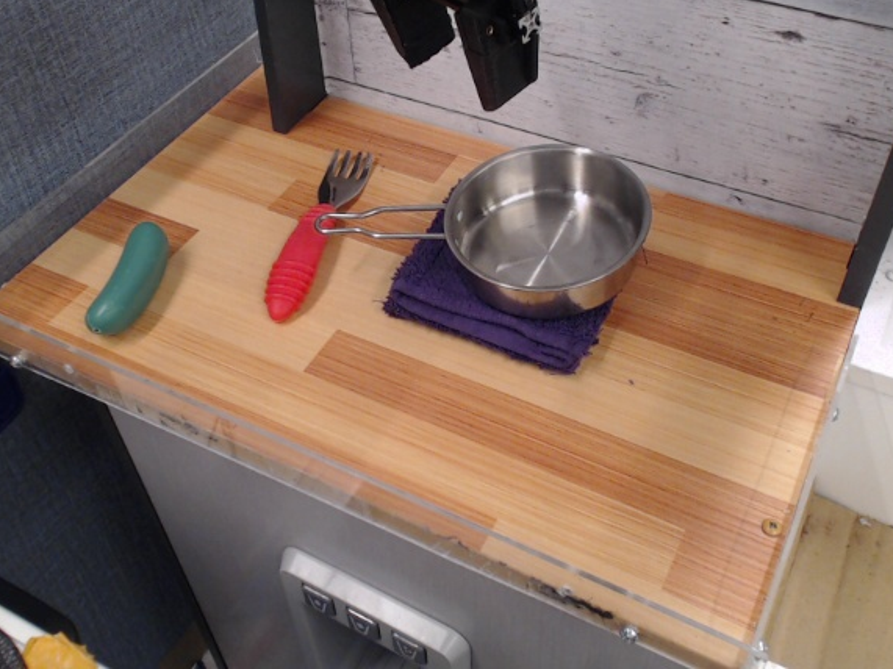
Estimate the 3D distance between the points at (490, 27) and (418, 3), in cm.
6.9
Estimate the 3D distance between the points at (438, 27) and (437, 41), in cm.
0.6
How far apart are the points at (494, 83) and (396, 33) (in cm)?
6.3
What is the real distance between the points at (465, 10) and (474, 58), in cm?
2.1
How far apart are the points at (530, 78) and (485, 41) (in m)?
0.043
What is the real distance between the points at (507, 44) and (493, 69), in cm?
1.1
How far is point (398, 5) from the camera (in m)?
0.394
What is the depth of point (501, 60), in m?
0.368
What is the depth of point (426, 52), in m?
0.416
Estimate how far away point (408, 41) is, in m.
0.407
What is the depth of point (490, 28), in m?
0.343
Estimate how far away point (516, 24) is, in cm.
33.6
